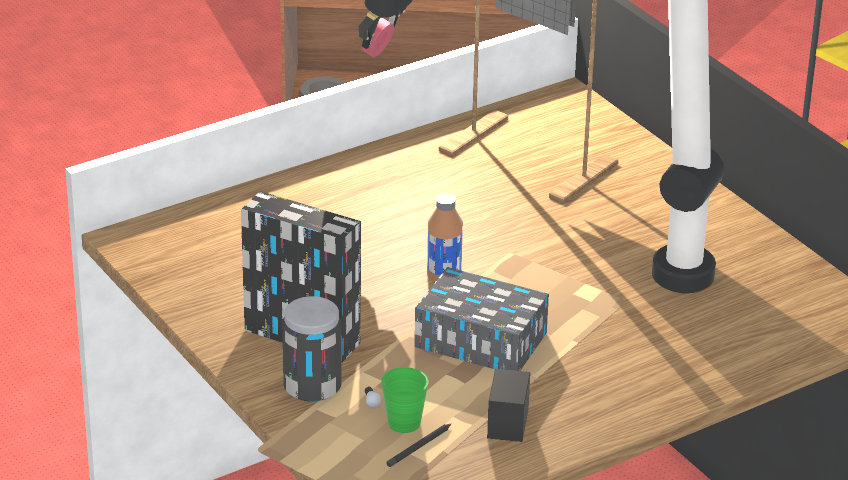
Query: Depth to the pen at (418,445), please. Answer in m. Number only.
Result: 3.44
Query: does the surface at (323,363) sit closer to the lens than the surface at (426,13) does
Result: yes
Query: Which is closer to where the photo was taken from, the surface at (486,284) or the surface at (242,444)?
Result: surface at (486,284)
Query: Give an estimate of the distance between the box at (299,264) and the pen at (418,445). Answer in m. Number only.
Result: 0.33
